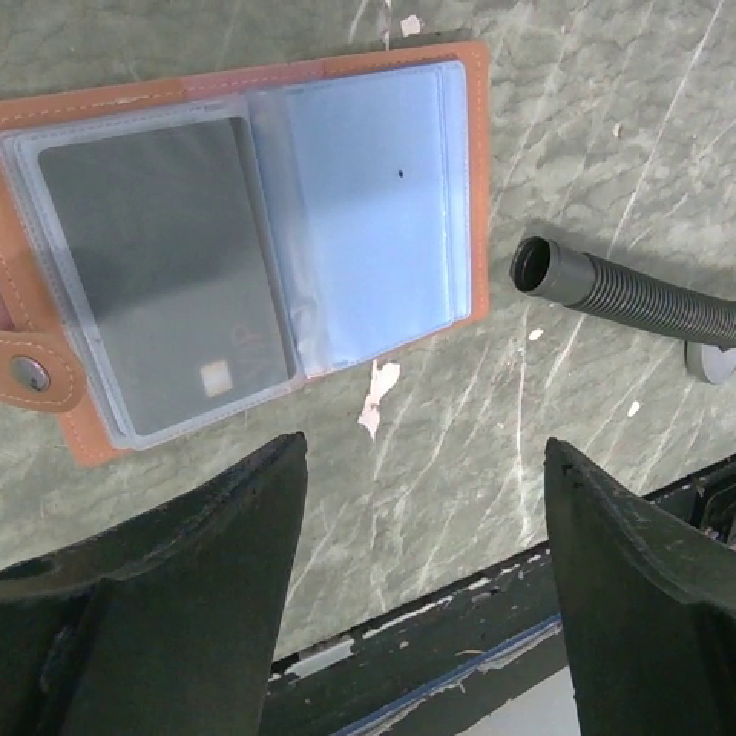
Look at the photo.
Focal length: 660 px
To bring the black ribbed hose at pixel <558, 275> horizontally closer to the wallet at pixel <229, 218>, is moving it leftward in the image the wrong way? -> no
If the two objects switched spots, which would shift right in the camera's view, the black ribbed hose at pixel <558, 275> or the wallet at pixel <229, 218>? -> the wallet
